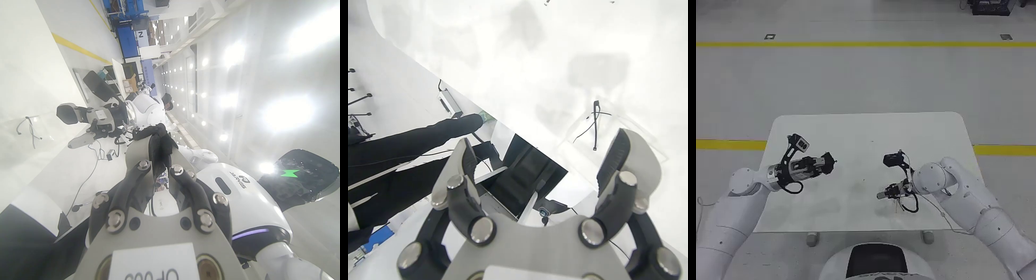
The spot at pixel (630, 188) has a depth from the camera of 66 millimeters.
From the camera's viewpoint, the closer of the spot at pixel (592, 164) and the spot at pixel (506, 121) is the spot at pixel (592, 164).
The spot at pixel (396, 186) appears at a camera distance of 718 millimeters.
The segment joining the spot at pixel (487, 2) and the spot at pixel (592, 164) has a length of 301 millimeters.
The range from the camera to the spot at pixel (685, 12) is 104 millimeters.
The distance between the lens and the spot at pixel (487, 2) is 213 millimeters.
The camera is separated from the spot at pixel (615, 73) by 156 millimeters.
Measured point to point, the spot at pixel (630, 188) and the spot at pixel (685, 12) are 180 millimeters apart.
